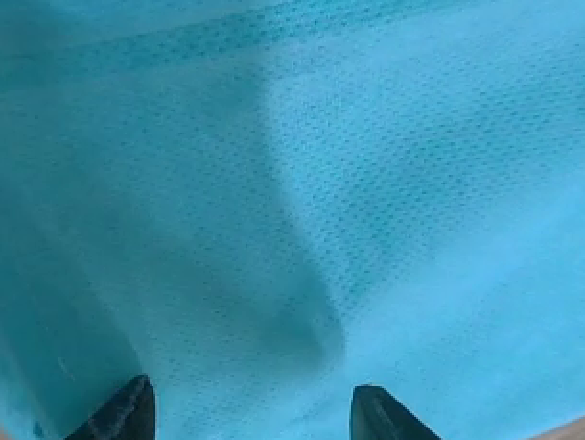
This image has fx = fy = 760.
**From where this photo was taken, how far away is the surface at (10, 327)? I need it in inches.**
around 5 in

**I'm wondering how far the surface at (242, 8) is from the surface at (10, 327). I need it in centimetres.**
around 7 cm

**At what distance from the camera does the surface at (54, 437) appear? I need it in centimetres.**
around 15 cm

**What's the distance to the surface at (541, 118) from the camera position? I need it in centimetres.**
around 15 cm

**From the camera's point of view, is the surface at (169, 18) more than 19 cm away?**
no

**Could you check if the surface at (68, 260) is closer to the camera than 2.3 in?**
no

